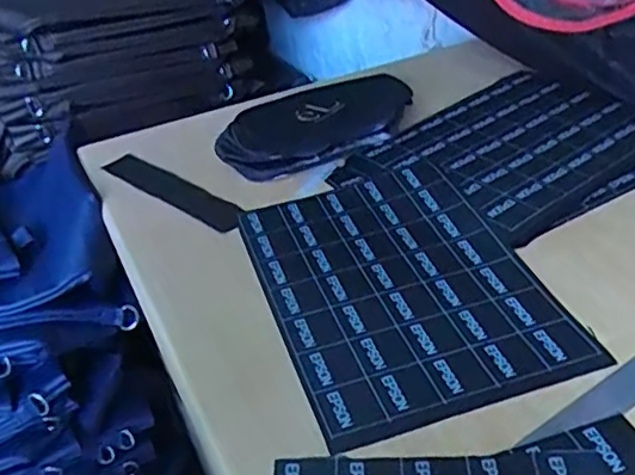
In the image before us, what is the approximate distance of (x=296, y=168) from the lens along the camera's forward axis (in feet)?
2.325

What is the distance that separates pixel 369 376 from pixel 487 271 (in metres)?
0.151

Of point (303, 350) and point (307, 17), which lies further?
point (307, 17)

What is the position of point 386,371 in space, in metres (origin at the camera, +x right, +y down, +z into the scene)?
(0.049, 0.095, 0.490)

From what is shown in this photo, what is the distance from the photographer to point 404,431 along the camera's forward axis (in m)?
0.449

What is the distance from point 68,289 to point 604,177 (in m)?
0.533

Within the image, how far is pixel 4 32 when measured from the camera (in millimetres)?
1001

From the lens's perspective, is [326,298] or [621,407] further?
[326,298]

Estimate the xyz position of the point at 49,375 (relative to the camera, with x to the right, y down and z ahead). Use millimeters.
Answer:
(-272, 140, 700)

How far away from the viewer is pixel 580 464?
41.7 centimetres

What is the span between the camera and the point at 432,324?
1.732 ft

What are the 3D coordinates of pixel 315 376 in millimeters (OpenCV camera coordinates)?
(-1, 99, 493)

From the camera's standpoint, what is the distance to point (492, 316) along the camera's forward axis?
1.735 ft

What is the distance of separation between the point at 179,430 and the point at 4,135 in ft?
1.703

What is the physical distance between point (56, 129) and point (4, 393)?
0.453m

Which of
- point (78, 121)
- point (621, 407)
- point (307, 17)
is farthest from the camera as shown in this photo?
point (307, 17)

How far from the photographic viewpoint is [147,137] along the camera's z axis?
839 mm

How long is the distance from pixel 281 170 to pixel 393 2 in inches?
24.49

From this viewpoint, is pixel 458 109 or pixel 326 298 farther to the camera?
pixel 458 109

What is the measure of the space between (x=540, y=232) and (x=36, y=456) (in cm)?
55.6

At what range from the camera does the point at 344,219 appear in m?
0.647

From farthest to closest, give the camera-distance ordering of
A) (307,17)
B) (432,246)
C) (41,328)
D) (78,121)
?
(307,17) → (78,121) → (41,328) → (432,246)

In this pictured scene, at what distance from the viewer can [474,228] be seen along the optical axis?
2.005ft
